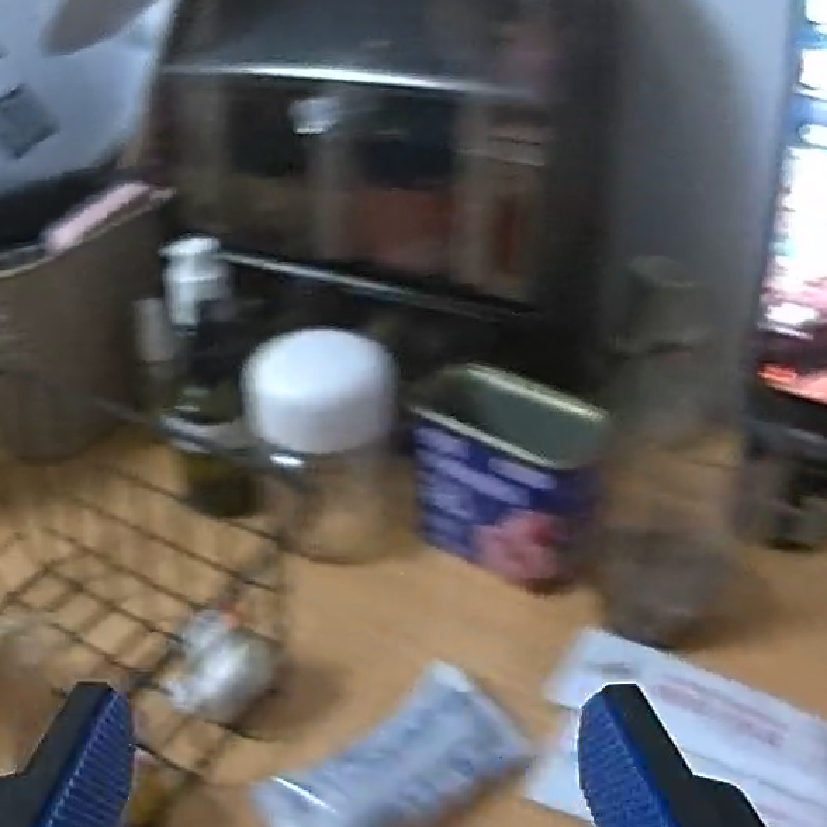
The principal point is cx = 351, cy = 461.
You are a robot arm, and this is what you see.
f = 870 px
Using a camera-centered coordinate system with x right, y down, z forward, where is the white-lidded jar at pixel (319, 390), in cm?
(-1.4, -3.5, 40.0)

